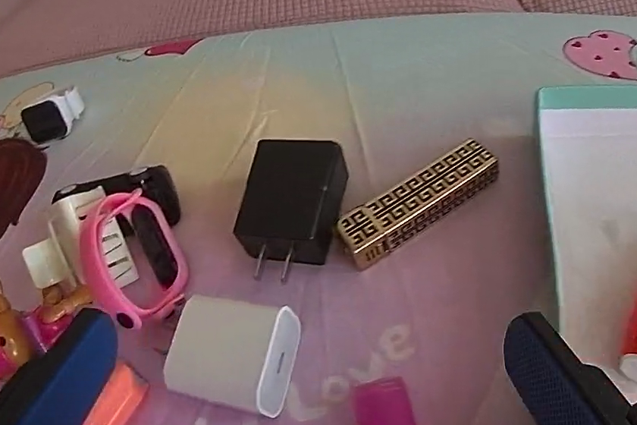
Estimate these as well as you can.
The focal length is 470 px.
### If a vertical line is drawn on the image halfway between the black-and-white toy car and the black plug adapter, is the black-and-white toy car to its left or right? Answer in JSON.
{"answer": "left"}

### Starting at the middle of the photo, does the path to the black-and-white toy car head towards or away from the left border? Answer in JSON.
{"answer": "towards"}

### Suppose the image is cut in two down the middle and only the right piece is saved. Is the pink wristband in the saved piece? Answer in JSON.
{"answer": "no"}

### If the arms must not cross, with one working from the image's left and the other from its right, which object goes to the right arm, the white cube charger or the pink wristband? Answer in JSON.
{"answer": "the white cube charger"}

